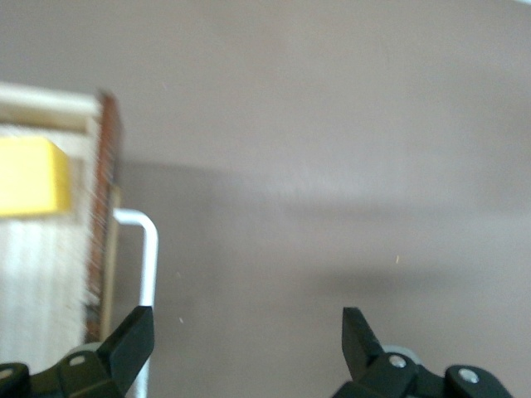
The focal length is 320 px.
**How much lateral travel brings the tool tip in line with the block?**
18.6 cm left

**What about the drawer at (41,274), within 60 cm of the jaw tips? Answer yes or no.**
yes

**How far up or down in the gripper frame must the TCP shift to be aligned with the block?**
7.4 cm up

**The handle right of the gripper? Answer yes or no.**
no

